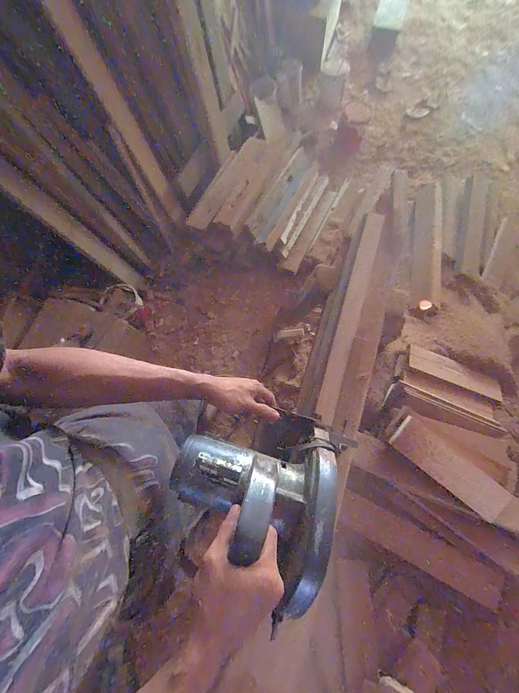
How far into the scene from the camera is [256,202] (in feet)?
5.191

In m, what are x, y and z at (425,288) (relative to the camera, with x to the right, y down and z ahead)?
(0.854, -0.298, 1.422)

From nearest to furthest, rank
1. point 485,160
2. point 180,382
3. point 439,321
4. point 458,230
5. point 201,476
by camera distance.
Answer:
1. point 201,476
2. point 180,382
3. point 439,321
4. point 458,230
5. point 485,160

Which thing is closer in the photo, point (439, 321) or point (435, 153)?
point (439, 321)

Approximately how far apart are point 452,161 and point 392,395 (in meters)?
1.997

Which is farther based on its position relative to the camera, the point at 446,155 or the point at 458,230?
the point at 446,155

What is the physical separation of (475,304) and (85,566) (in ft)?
5.990

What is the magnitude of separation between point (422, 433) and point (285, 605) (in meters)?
0.795

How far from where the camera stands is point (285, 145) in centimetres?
187.1

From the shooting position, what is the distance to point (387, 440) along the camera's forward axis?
941 millimetres

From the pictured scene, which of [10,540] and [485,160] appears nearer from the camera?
[10,540]

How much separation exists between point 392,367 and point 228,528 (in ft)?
3.583

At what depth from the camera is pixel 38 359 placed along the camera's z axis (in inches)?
12.95

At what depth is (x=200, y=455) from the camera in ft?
1.223

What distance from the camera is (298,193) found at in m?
1.700

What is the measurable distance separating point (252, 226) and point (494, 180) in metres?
1.847

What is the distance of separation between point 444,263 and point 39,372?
5.926 ft

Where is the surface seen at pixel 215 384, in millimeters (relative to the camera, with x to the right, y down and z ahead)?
(-68, 59, 426)

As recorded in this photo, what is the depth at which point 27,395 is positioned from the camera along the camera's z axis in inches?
12.50

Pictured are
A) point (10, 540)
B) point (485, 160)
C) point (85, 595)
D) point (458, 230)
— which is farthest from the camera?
point (485, 160)

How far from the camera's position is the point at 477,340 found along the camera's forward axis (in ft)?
4.227

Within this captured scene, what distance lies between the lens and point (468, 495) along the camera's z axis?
90.6 centimetres

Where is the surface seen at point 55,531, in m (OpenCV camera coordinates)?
(-0.184, 0.166, 0.249)
